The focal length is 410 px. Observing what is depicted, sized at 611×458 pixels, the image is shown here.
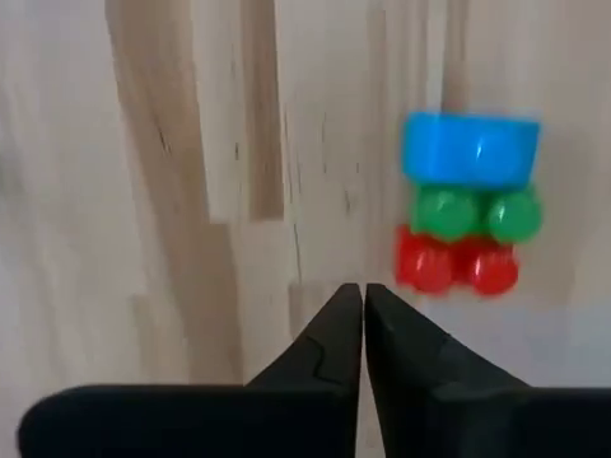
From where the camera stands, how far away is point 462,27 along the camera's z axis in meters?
0.209

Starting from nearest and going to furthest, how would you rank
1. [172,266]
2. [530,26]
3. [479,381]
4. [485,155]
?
[479,381], [485,155], [530,26], [172,266]

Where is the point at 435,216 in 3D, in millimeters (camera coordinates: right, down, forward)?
(64, -6, 200)

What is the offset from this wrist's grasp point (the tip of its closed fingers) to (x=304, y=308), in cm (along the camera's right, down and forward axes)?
(-1.6, 3.0, 15.2)

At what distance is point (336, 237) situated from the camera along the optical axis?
0.807ft

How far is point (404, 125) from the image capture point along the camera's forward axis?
22.4 cm

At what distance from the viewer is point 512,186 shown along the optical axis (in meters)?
0.182

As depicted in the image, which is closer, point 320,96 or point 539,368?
point 320,96

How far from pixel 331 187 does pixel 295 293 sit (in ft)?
0.230

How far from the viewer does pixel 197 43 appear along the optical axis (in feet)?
0.718

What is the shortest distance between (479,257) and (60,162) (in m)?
0.237

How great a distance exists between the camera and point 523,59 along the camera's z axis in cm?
21.1

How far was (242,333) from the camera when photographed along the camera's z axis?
0.880 ft

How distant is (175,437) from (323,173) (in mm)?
206

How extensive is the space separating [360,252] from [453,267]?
2.29 inches

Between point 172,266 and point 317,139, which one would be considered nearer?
point 317,139

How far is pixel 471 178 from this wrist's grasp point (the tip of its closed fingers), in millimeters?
103

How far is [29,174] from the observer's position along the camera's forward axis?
0.804 feet

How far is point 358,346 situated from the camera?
72mm

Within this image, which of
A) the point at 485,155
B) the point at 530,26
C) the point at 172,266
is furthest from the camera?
the point at 172,266

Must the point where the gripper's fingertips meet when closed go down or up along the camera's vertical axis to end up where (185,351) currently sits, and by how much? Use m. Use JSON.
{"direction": "down", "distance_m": 0.061}

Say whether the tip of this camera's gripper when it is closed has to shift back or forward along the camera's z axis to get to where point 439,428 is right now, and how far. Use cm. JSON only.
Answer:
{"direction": "back", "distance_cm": 5.5}

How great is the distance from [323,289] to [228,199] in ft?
0.261

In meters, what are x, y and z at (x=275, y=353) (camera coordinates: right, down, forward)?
(-0.019, 0.081, 0.271)

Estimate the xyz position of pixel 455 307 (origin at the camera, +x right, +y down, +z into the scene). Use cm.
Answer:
(9.5, 4.9, 25.5)

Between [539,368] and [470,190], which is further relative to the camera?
[539,368]
